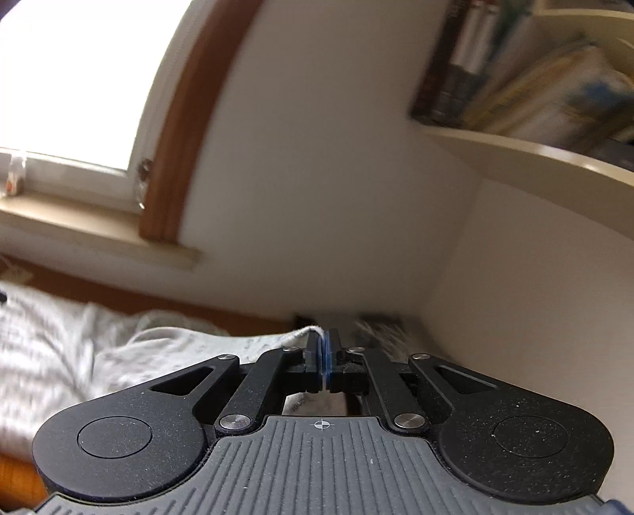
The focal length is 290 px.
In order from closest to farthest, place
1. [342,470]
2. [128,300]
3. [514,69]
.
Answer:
1. [342,470]
2. [514,69]
3. [128,300]

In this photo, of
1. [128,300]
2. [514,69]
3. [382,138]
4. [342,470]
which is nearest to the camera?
[342,470]

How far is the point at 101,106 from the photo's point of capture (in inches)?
16.01

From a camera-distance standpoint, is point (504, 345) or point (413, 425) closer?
point (413, 425)

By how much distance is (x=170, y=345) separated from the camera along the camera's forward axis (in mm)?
366

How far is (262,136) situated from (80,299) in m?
0.41

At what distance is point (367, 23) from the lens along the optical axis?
396mm

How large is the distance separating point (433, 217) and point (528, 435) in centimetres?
61.2

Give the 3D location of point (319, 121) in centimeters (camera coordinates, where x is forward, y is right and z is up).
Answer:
(45.5, -0.9, 23.6)

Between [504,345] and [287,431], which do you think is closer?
[287,431]

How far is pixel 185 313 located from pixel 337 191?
344 mm

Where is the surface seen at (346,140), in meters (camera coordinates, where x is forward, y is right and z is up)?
(0.485, 0.038, 0.212)

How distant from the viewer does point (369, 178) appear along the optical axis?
52.6 centimetres

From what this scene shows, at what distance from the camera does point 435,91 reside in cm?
44.2

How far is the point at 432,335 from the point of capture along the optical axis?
2.171 feet

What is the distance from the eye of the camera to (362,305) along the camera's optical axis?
636mm

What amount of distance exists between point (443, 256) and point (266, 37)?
23.12 inches

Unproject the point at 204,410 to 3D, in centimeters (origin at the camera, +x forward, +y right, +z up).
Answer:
(6.2, -2.9, -3.6)

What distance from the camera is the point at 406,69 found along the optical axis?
45.5cm

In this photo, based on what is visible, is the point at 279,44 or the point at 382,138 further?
the point at 382,138

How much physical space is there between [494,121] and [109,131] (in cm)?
70.4

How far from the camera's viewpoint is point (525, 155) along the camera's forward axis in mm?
309

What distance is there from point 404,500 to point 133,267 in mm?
538
